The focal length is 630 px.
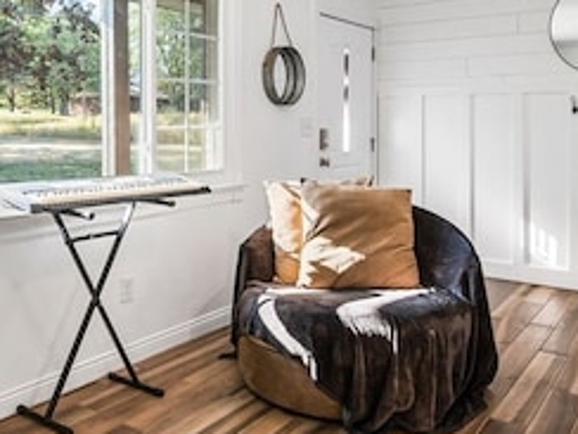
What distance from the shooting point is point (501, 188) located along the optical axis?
4.86 meters

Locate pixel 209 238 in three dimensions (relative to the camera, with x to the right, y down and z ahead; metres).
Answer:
(-0.46, 0.10, 3.66)

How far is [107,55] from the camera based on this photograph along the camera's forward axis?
10.6 feet

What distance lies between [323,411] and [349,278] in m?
0.58

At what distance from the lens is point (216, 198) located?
3.68m

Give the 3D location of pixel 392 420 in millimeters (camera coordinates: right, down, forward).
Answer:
(408, 786, 2647)

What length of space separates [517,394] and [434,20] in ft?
10.2

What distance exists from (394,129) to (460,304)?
9.11 feet

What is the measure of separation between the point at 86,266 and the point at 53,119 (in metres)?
0.75

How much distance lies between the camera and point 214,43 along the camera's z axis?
11.8 ft

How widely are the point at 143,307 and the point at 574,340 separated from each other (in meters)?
2.37

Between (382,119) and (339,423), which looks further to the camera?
(382,119)

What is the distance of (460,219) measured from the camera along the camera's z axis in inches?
200

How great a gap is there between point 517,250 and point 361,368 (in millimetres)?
2730

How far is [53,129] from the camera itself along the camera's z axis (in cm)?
305

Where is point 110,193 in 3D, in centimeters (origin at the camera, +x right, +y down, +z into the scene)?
(-73, -11, 255)

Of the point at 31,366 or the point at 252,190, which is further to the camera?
the point at 252,190

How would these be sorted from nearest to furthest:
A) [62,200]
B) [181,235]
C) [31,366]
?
[62,200] → [31,366] → [181,235]

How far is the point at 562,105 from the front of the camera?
4520 millimetres

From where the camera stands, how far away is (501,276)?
4.94 m

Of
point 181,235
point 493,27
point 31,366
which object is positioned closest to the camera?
point 31,366

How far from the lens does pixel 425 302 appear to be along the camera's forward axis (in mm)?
2711

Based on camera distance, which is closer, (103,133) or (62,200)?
(62,200)
